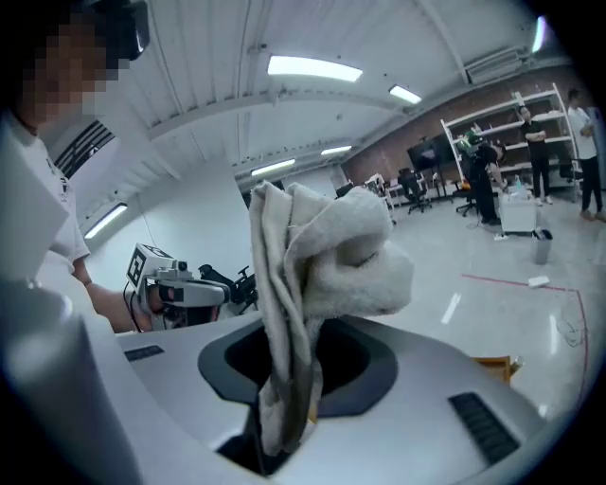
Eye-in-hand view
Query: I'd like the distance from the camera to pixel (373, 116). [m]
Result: Approx. 2.831 meters
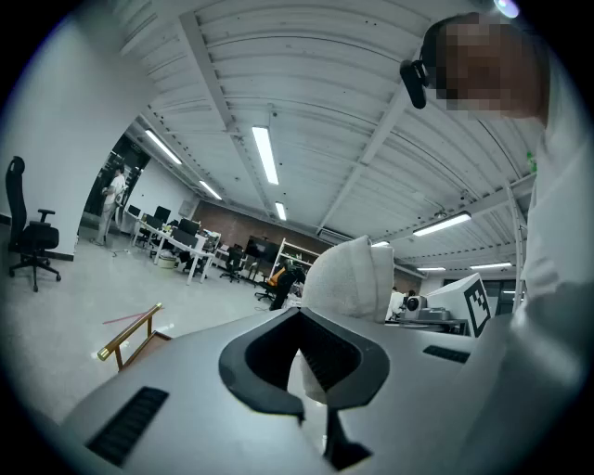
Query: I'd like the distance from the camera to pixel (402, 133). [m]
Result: Approx. 1.107 meters
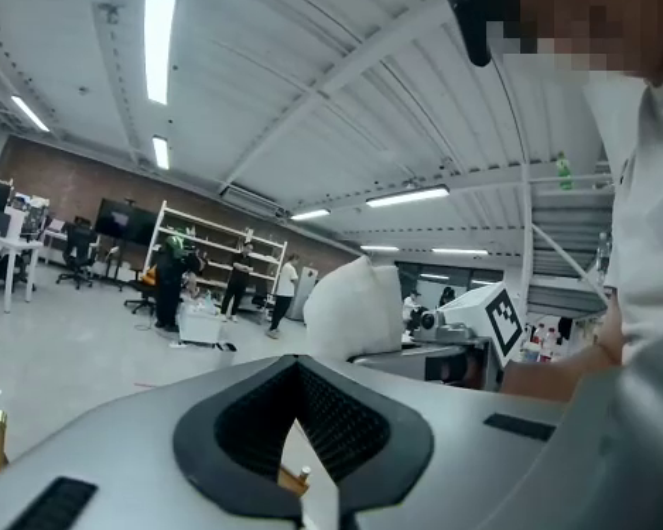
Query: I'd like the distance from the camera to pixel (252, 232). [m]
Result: Approx. 4.555 meters
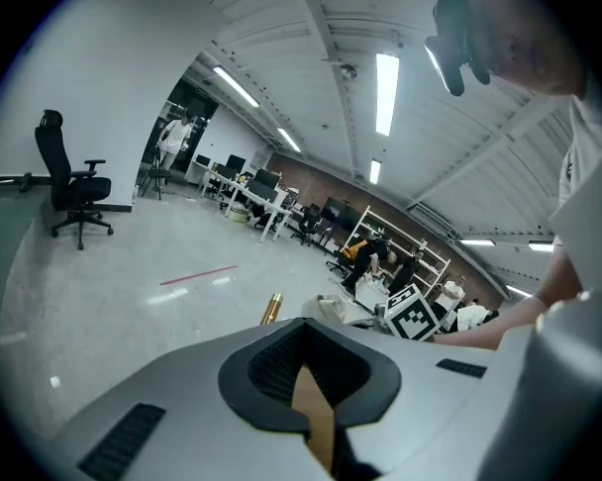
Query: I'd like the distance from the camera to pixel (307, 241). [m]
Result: Approx. 4.552 meters
